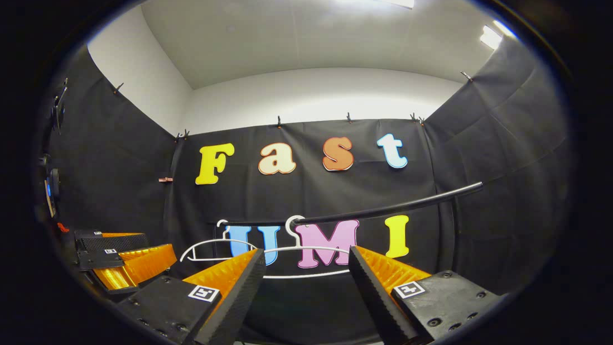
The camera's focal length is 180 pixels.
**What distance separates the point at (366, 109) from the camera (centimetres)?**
152cm

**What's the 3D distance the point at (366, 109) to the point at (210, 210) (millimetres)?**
1593mm

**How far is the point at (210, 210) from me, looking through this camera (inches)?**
37in

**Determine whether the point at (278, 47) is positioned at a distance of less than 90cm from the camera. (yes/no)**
no

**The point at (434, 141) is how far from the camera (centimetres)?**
109cm

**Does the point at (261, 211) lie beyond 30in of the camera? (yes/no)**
yes

